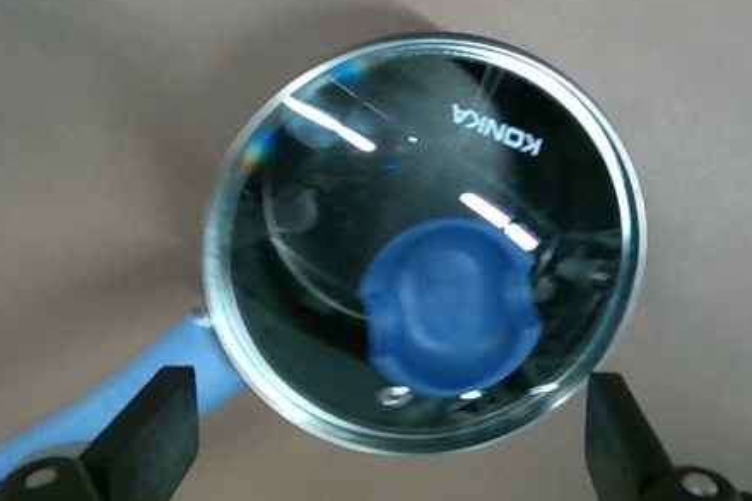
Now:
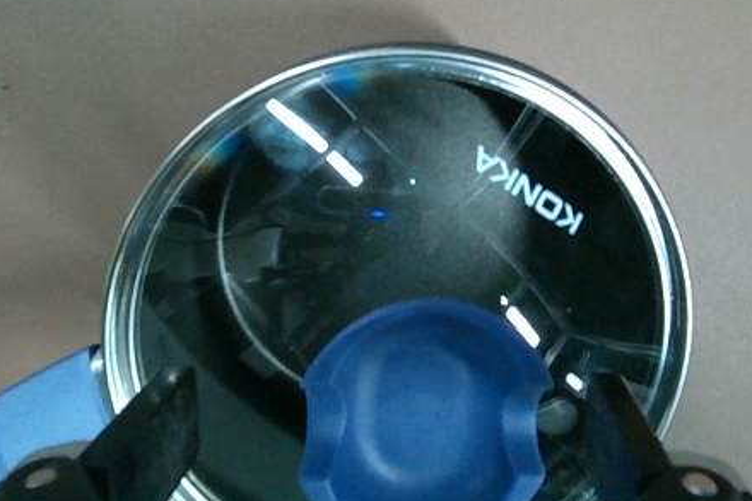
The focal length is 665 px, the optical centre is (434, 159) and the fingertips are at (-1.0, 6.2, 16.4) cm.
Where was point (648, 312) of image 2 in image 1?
[610, 206]
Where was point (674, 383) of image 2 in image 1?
[636, 256]
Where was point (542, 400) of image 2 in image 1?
[533, 278]
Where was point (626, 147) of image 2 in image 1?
[570, 86]
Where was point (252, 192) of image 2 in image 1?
[291, 168]
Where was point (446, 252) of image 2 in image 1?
[447, 185]
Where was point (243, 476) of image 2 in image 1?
[327, 386]
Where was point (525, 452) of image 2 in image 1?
[524, 312]
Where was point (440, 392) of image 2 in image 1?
[458, 283]
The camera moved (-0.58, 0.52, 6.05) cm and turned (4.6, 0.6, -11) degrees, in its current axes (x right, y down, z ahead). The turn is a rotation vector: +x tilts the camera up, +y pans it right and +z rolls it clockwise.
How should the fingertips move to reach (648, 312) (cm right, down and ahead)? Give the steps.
Match in image 1: (610, 206)
Lens distortion: small
With the camera's turn undone = (610, 206) rotated by (-4.6, -0.6, 11) degrees = (587, 292)
Shift in x = 587 − 648 = -61 px
Pixels from centre = 587 − 434 = 153 px
Depth = (focal length × move right − pixels from centre × move ahead) ÷ shift = (665 × (-0.58) − 153 × 6.05) ÷ (-61) = (-385.7 − 925.65) ÷ (-61) = -1311.35 ÷ (-61) = 21.5 cm
Right of the camera = (x − centre x) × depth ÷ focal length = (648 − 434) × 21.5 ÷ 665 = 6.9 cm
Down from the camera = (y − centre y) × depth ÷ focal length = (312 − 159) × 21.5 ÷ 665 = 4.9 cm
From the fingertips = (right, down, depth) − fingertips = (6.9, 4.9, 21.5) − (-1.0, 6.2, 16.4) = (7.9, -1.3, 5.1) cm
Would the fingertips close on that exact spot? no
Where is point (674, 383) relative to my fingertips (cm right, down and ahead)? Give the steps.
Match in image 1: (636, 256)
Lens distortion: small
With the camera's turn undone = (636, 256) rotated by (-4.6, -0.6, 11) degrees = (604, 348)
Shift in x = 604 − 674 = -70 px
Pixels from centre = 604 − 434 = 170 px
Depth = (focal length × move right − pixels from centre × move ahead) ÷ shift = (665 × (-0.58) − 170 × 6.05) ÷ (-70) = (-385.7 − 1028.5) ÷ (-70) = -1414.2 ÷ (-70) = 20.2 cm
Right of the camera = (x − centre x) × depth ÷ focal length = (674 − 434) × 20.2 ÷ 665 = 7.3 cm
Down from the camera = (y − centre y) × depth ÷ focal length = (383 − 159) × 20.2 ÷ 665 = 6.8 cm
From the fingertips = (right, down, depth) − fingertips = (7.3, 6.8, 20.2) − (-1.0, 6.2, 16.4) = (8.3, 0.6, 3.8) cm
Would the fingertips close on that exact spot? no
